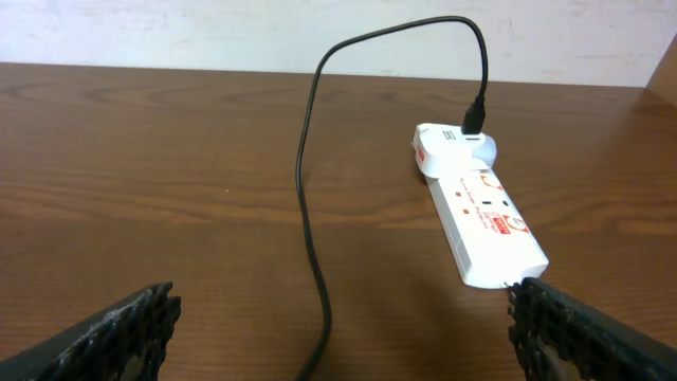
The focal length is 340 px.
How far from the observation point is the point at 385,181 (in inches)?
14.00

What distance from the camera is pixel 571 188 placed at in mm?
364

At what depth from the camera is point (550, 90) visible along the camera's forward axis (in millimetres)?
569

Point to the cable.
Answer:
(306, 214)

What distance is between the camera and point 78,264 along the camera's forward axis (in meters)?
0.27

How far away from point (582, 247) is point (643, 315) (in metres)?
0.07

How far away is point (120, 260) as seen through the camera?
270mm

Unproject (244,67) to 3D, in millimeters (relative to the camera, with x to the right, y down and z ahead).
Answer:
(-150, -202, 568)

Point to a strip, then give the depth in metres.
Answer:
[489, 231], 0.271 metres

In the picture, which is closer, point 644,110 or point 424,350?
point 424,350

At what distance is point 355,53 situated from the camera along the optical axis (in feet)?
1.84

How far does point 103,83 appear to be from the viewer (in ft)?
1.75

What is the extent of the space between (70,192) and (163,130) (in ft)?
0.42

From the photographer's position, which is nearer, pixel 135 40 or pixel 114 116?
pixel 114 116

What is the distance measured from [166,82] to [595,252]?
597 millimetres

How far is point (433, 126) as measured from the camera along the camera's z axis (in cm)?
33.1

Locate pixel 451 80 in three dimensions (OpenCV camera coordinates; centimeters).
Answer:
(19.5, -18.1, 57.4)

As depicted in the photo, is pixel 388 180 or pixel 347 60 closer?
pixel 388 180

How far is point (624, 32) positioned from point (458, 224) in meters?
0.53
